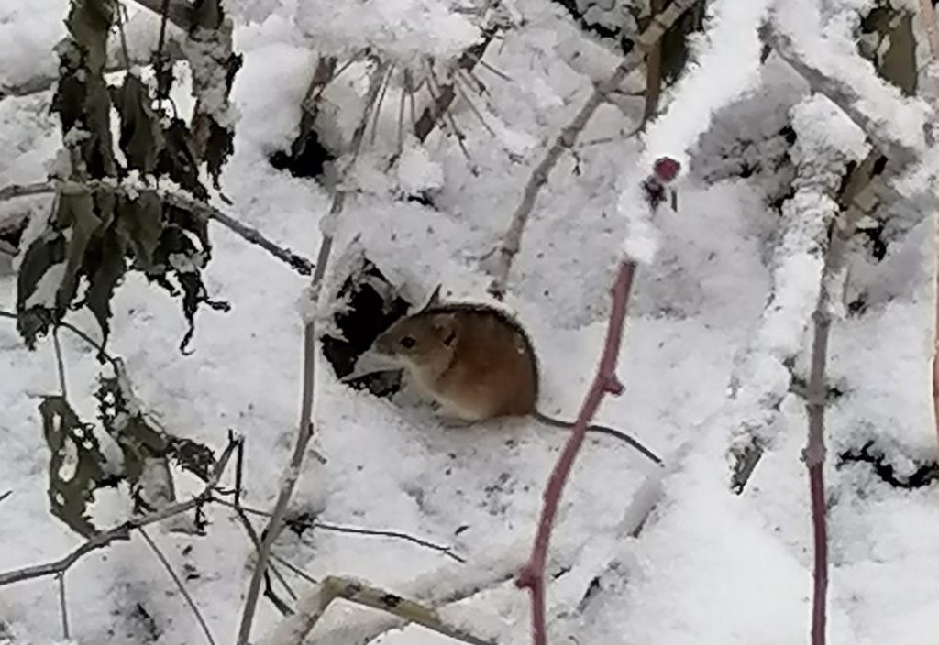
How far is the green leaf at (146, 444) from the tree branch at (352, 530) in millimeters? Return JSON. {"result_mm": 118}
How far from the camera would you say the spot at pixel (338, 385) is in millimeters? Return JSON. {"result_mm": 1179}
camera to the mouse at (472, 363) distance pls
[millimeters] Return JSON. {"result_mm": 1169}
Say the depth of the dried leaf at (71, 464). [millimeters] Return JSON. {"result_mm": 1062}
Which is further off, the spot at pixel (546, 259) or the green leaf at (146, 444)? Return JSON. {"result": "spot at pixel (546, 259)"}
